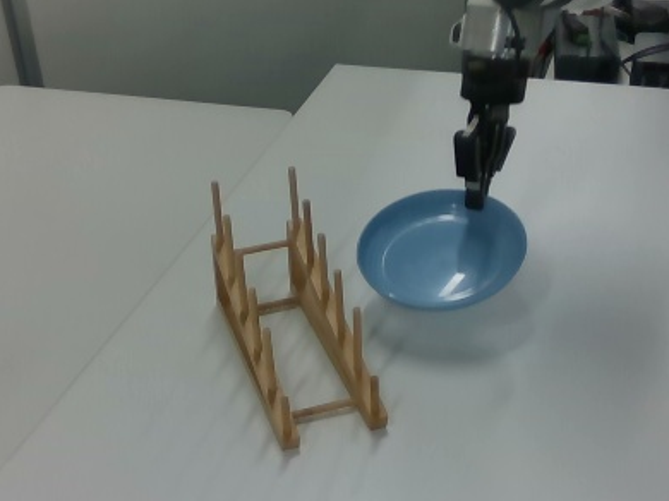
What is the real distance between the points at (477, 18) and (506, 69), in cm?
6.7
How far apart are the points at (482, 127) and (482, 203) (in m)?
0.10
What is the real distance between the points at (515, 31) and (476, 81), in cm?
6.9
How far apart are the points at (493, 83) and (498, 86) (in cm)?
0.7
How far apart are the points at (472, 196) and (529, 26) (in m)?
0.20
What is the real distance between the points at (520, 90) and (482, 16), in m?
0.10
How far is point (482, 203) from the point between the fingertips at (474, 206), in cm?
1.1
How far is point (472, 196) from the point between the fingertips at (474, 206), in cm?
2.1
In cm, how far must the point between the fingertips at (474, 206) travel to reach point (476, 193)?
2.7
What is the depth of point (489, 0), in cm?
117.1
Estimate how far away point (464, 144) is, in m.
1.21
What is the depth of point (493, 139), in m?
1.23
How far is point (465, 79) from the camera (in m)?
1.22
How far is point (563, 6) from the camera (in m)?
1.10
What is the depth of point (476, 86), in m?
1.21
